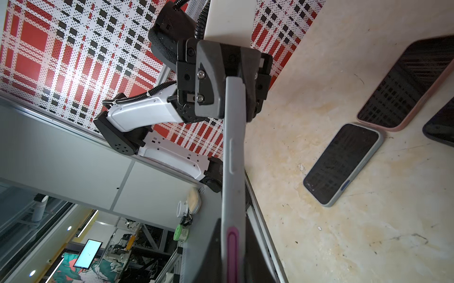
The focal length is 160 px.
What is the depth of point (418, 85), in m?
0.240
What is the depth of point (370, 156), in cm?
26.0
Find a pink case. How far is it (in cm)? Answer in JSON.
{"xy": [405, 83], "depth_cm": 25.6}
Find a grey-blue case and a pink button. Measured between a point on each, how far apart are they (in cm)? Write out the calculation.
Grey-blue case: pixel (344, 161), depth ≈ 28.7 cm
Pink button: pixel (232, 252), depth ≈ 6.4 cm
Difference in the image plane ≈ 20.5 cm
Depth difference = 28.7 - 6.4 = 22.3 cm
Total distance = √(difference in the image plane² + depth difference²) = √(20.5² + 22.3²) = 30.3 cm
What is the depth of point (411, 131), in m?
0.232
